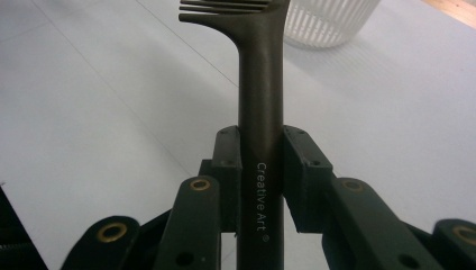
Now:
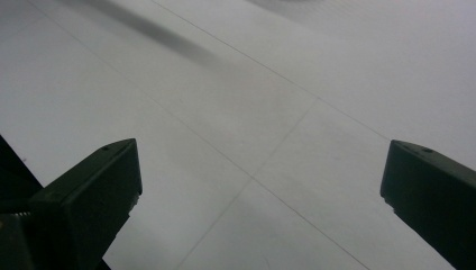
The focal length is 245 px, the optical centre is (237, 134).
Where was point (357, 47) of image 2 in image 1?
[362, 109]
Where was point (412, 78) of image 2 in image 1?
[411, 149]
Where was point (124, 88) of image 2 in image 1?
[123, 116]
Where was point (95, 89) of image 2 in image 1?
[92, 112]
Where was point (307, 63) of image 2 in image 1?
[312, 118]
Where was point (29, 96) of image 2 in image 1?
[19, 109]
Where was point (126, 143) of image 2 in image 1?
on the gripper
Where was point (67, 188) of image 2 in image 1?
on the gripper
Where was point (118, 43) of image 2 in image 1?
[123, 65]
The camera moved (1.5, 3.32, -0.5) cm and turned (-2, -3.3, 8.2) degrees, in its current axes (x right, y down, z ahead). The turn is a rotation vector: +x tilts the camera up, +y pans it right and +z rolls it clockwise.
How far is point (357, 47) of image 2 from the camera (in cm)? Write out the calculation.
Match in image 1: (362, 109)
Lens distortion: small
With the camera's turn undone = (362, 109) rotated by (2, 3.3, -8.2) degrees = (375, 80)
Shift in y = 80 - 47 = 33 px
Pixels from centre = 80 - 134 = -54 px
Depth = (focal length · move down - pixels from centre · move ahead) / shift = (245 · 3.32 - (-54) · (-0.5)) / 33 = (813.4 - 27) / 33 = 786.4 / 33 = 23.8 cm
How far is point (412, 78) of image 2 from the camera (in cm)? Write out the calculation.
Match in image 1: (411, 149)
Lens distortion: small
With the camera's turn undone = (411, 149) rotated by (2, 3.3, -8.2) degrees = (433, 114)
Shift in y = 114 - 78 = 36 px
Pixels from centre = 114 - 134 = -20 px
Depth = (focal length · move down - pixels from centre · move ahead) / shift = (245 · 3.32 - (-20) · (-0.5)) / 36 = (813.4 - 10) / 36 = 803.4 / 36 = 22.3 cm
